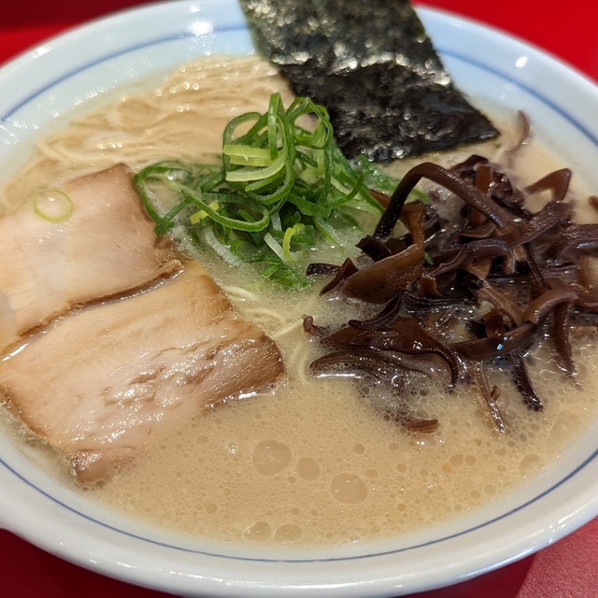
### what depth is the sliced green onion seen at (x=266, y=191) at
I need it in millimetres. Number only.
260

